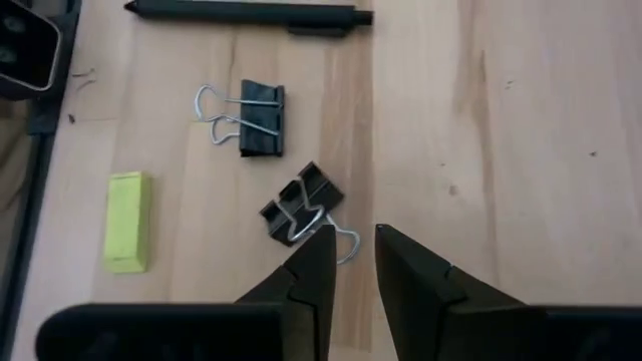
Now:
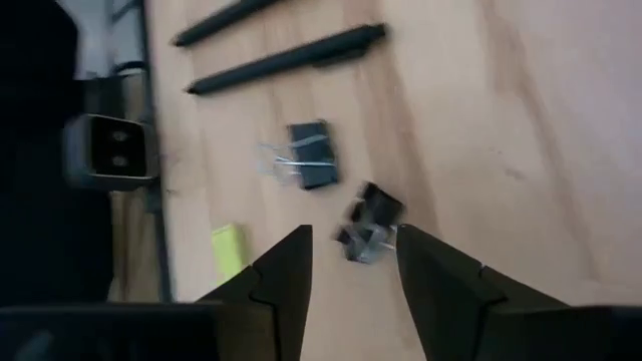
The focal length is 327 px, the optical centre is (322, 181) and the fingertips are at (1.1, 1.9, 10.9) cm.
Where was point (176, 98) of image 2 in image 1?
[109, 12]
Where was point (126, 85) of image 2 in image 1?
out of view
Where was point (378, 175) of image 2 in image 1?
[324, 160]
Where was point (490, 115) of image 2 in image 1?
[444, 131]
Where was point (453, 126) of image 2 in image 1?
[410, 132]
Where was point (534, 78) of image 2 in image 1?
[490, 110]
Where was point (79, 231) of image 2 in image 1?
out of view
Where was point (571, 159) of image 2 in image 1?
[503, 189]
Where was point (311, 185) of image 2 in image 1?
[251, 150]
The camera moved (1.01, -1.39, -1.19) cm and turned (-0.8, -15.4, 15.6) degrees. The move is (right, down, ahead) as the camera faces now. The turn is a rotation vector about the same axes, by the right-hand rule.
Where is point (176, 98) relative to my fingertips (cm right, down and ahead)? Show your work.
In image 1: (109, 12)
Lens distortion: small
Without the rotation = (109, 12) rotated by (0.8, 15.4, -15.6) degrees = (185, 74)
Parallax in y = 74 - 98 = -24 px
Pixels from centre = 74 - 181 = -107 px
Depth = (focal length * move down - pixels from centre * move ahead) / parallax = (327 * (-1.39) - (-107) * (-1.19)) / (-24) = (-454.53 - 127.33) / (-24) = -581.86 / (-24) = 24.2 cm
Right of the camera = (x - centre x) * depth / focal length = (176 - 322) * 24.2 / 327 = -10.8 cm
Down from the camera = (y - centre y) * depth / focal length = (98 - 181) * 24.2 / 327 = -6.1 cm
From the fingertips = (right, down, depth) - fingertips = (-10.8, -6.1, 24.2) - (1.1, 1.9, 10.9) = (-11.9, -8.0, 13.3) cm
Between the fingers? no
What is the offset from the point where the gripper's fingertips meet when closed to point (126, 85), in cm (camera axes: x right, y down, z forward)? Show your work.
In image 1: out of view, so can't triangulate
Depth ≈ 24.7 cm
Right of the camera ≈ -15.0 cm
Down from the camera ≈ -7.3 cm
From the fingertips = (right, down, depth) - fingertips = (-15.0, -7.3, 24.7) - (1.1, 1.9, 10.9) = (-16.1, -9.2, 13.8) cm
Between the fingers? no
